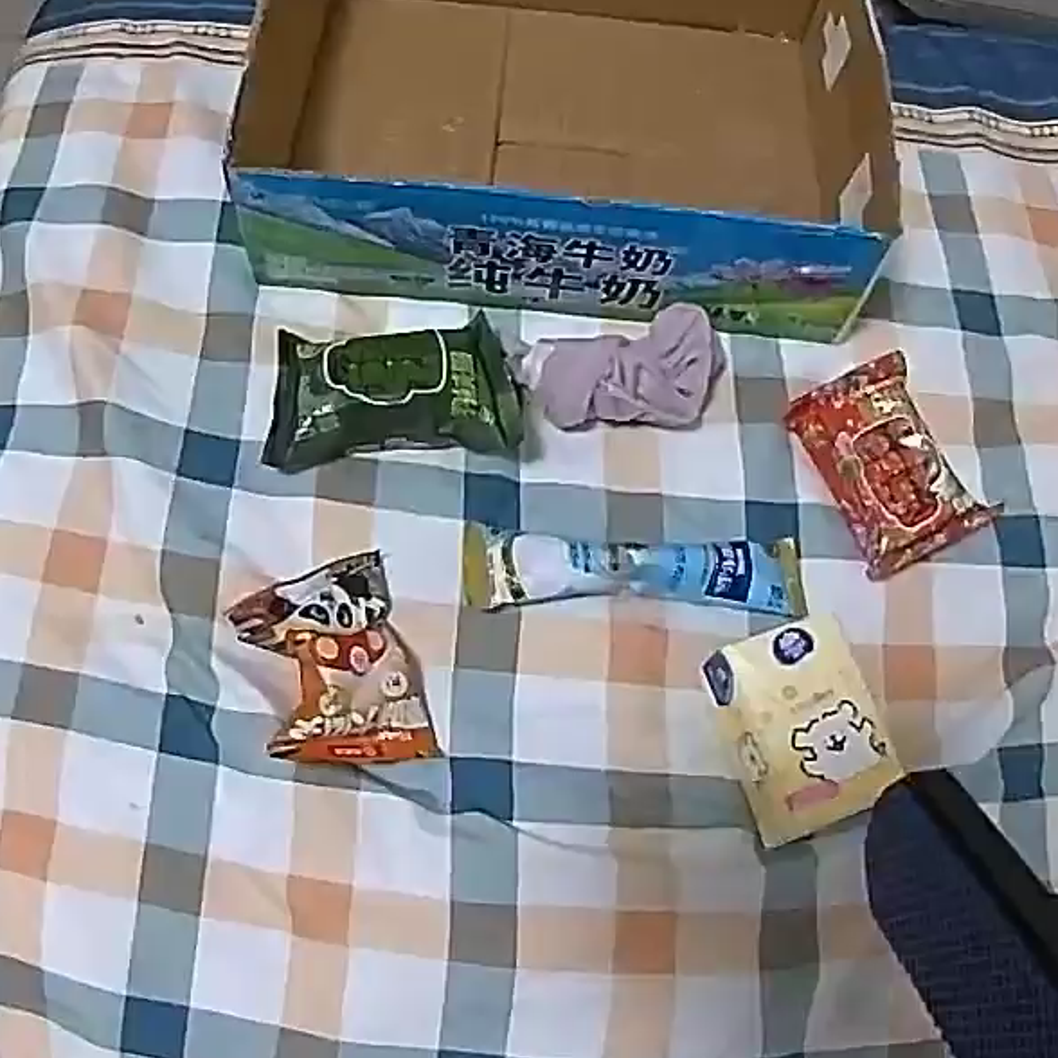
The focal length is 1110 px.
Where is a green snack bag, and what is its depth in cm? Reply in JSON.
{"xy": [423, 389], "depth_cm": 52.3}
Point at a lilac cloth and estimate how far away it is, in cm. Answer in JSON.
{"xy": [594, 380], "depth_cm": 53.6}
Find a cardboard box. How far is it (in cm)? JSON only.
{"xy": [513, 89], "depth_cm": 65.8}
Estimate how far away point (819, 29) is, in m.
0.631
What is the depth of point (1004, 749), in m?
0.485
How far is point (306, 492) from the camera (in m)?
0.541
